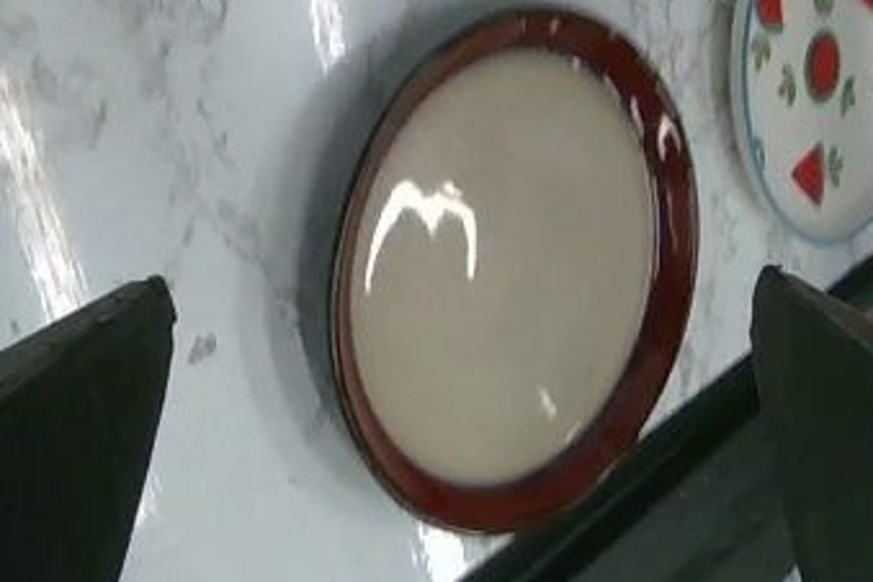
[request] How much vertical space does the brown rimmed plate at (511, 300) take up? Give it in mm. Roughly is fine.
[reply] 18
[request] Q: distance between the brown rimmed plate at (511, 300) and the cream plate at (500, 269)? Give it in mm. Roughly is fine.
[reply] 15
